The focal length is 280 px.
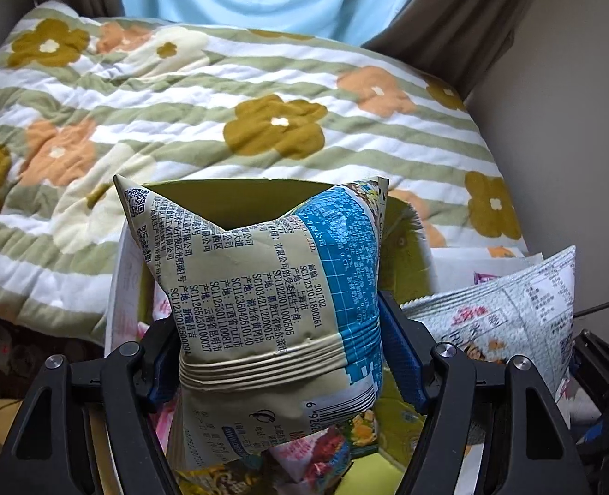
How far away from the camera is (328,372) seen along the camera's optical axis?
3.20 inches

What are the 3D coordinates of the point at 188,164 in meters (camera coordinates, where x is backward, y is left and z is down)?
(-0.595, 0.267, -0.187)

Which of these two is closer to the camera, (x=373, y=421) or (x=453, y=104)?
(x=373, y=421)

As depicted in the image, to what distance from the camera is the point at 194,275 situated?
0.268ft

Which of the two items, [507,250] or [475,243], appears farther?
[475,243]

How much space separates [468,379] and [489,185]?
1023 mm

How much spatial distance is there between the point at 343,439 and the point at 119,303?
0.22 meters

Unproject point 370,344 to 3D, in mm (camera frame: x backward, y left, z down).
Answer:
(-91, -23, 33)

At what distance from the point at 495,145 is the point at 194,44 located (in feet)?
4.04

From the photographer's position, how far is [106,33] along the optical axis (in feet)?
2.07

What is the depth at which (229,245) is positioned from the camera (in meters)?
0.08

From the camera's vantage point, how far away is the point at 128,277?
0.18 meters

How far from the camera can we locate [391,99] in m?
0.88

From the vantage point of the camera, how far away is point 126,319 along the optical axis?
176mm

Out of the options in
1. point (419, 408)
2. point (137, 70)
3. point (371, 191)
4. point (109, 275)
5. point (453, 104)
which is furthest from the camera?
point (453, 104)

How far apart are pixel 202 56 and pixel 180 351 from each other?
964 millimetres

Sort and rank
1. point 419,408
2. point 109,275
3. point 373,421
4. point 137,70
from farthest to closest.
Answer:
point 137,70 > point 109,275 > point 373,421 > point 419,408

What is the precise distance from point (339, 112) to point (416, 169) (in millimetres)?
291

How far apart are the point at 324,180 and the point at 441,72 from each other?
0.92 m

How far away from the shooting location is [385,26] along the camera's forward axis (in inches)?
36.68

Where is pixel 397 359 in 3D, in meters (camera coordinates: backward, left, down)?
(-0.089, -0.032, 0.039)

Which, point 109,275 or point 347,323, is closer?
point 347,323

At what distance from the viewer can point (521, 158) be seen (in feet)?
2.68
